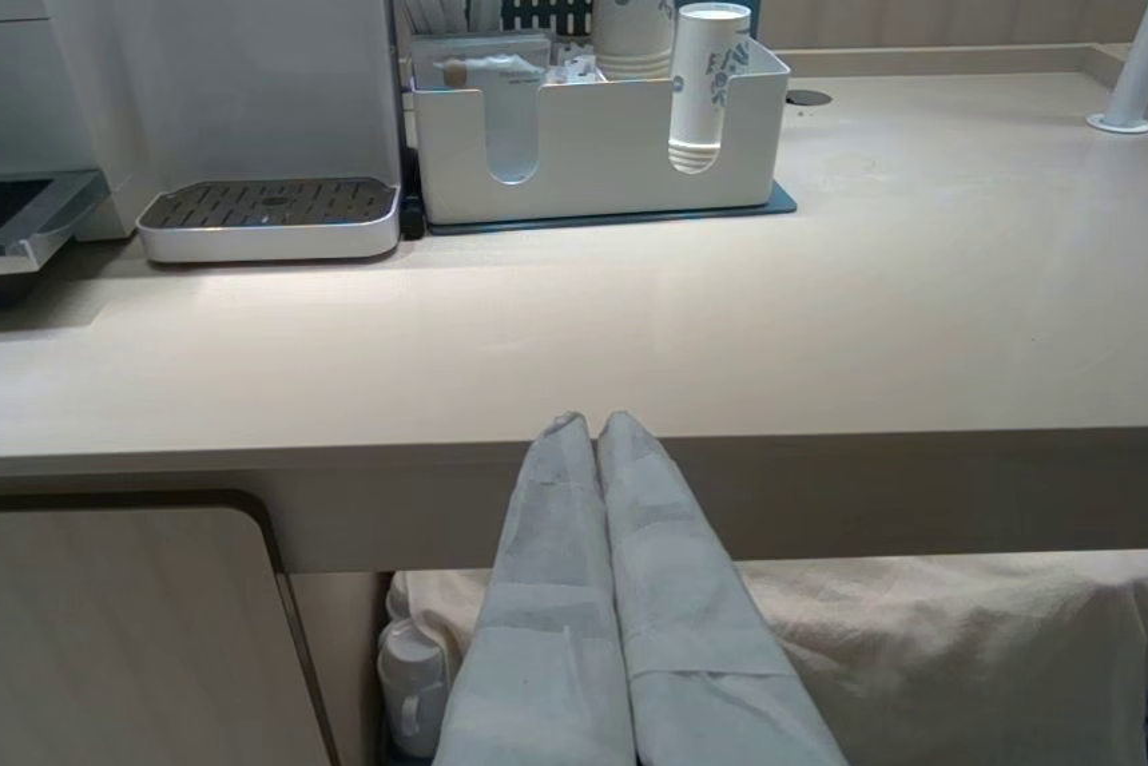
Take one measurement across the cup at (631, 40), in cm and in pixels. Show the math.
Physical size: about 6.3 cm
Opposite edges: (592, 40), (672, 40)
Apparent size = 672 - 592 = 80 px
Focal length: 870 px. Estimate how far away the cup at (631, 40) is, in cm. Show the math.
Distance = focal length * physical size / apparent size = 870 * 6.3 / 80 = 68.5 cm
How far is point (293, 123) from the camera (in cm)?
67.7
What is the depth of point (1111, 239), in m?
0.655
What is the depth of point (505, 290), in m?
0.609
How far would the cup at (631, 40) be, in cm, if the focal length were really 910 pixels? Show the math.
Distance = focal length * physical size / apparent size = 910 * 6.3 / 80 = 71.7 cm
